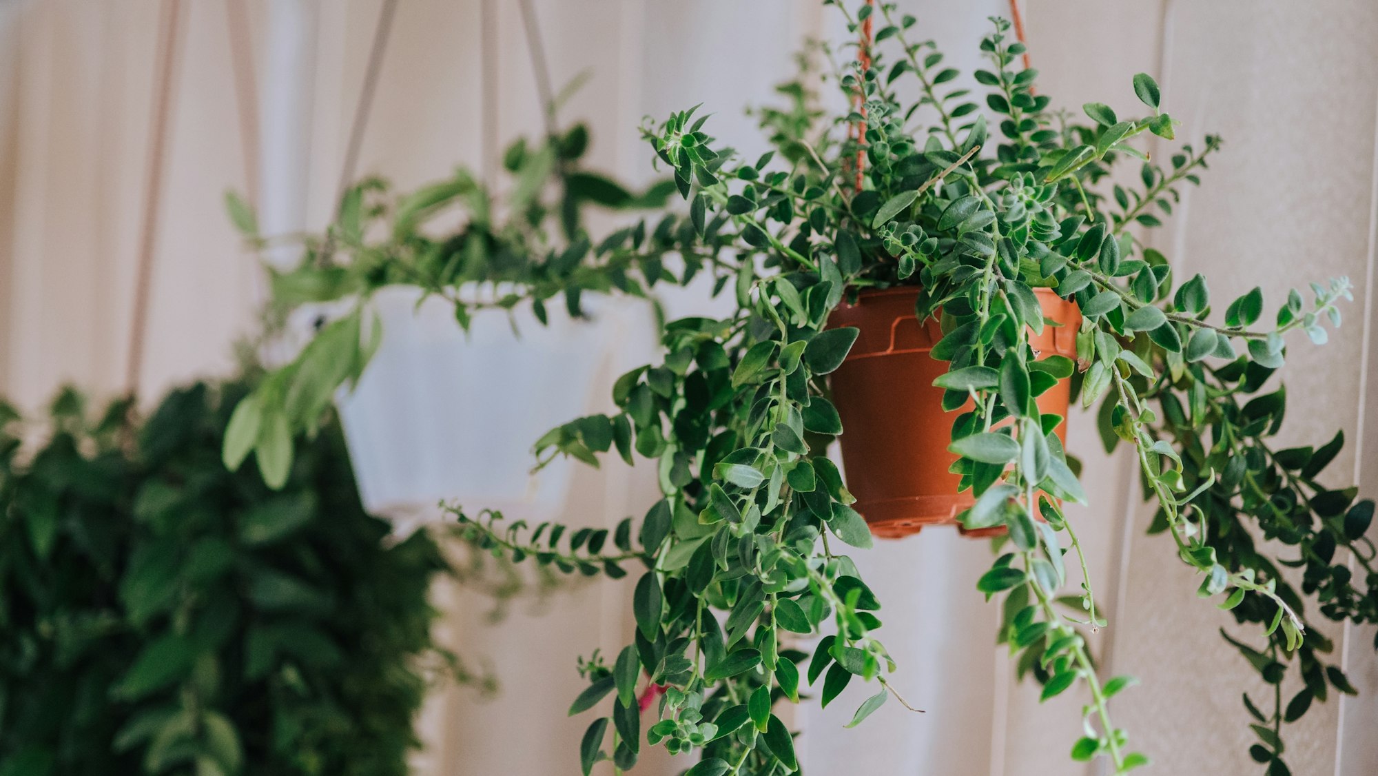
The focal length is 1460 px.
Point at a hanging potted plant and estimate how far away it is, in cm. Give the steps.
Position in the image: (453, 328)
Opposite edges: (263, 473), (664, 183)
Size in pixels = √((664 − 263)² + (473 − 183)²) = 495 px
Real size ≈ 33.1 cm
Distance = focal length × real size / size in pixels = 1460 × 33.1 / 495 = 97.6 cm
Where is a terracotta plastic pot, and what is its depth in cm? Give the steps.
Position in the image: (913, 409)
Opposite edges: (867, 519), (1040, 288)
Size in pixels = √((1040 − 867)² + (519 − 288)²) = 289 px
Real size ≈ 14.0 cm
Distance = focal length × real size / size in pixels = 1460 × 14.0 / 289 = 70.7 cm
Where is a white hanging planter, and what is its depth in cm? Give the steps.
Position in the image: (474, 405)
Opposite edges: (353, 463), (642, 314)
Size in pixels = √((642 − 353)² + (463 − 314)²) = 325 px
Real size ≈ 21.7 cm
Distance = focal length × real size / size in pixels = 1460 × 21.7 / 325 = 97.5 cm
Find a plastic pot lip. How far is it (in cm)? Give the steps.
Position in the image: (916, 291)
Opposite edges: (839, 304), (1054, 291)
Size in pixels = √((1054 − 839)² + (304 − 291)²) = 215 px
Real size ≈ 10.2 cm
Distance = focal length × real size / size in pixels = 1460 × 10.2 / 215 = 69.3 cm
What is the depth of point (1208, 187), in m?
0.86
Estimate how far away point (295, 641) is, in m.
1.11
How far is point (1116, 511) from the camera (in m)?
0.88
